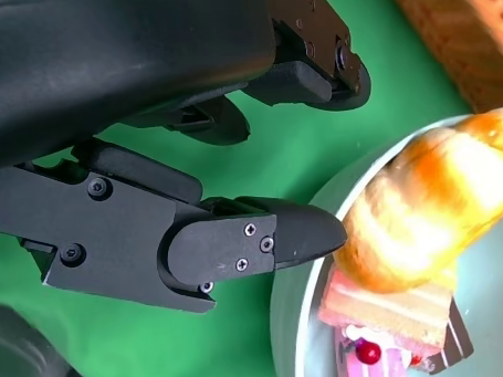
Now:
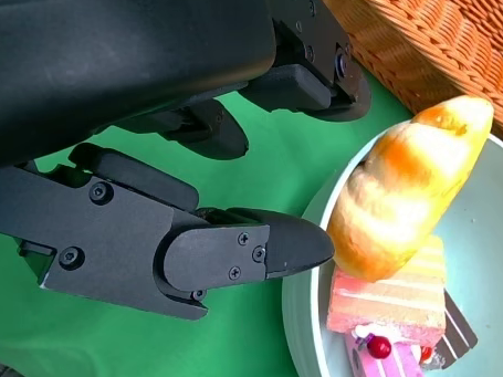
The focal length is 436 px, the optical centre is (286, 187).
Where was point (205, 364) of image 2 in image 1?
[182, 335]
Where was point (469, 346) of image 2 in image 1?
[463, 356]
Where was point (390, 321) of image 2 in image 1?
[386, 329]
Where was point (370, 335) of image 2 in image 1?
[361, 339]
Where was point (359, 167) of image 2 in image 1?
[385, 168]
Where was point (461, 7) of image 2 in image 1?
out of view
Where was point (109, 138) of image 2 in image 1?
hidden
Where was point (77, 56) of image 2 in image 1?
on the gripper
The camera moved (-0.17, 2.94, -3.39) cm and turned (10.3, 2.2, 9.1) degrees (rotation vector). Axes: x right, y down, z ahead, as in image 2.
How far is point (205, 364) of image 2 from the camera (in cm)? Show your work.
Match in image 1: (182, 335)
Lens distortion: small
Without the rotation = (182, 335) rotated by (-10.3, -2.2, -9.1) degrees = (188, 449)
Disparity in y = 449 - 364 = 85 px
Pixels from centre = 449 - 187 = 262 px
Depth = (focal length * move down - pixels from centre * move ahead) / disparity = (436 * 2.94 - 262 * (-3.39)) / 85 = (1281.84 - (-888.18)) / 85 = 2170.02 / 85 = 25.5 cm
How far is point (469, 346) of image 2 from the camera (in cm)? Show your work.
Match in image 1: (463, 356)
Lens distortion: small
Without the rotation = (463, 356) rotated by (-10.3, -2.2, -9.1) degrees = (490, 417)
Disparity in y = 417 - 346 = 71 px
Pixels from centre = 417 - 187 = 230 px
Depth = (focal length * move down - pixels from centre * move ahead) / disparity = (436 * 2.94 - 230 * (-3.39)) / 71 = (1281.84 - (-779.7)) / 71 = 2061.54 / 71 = 29.0 cm
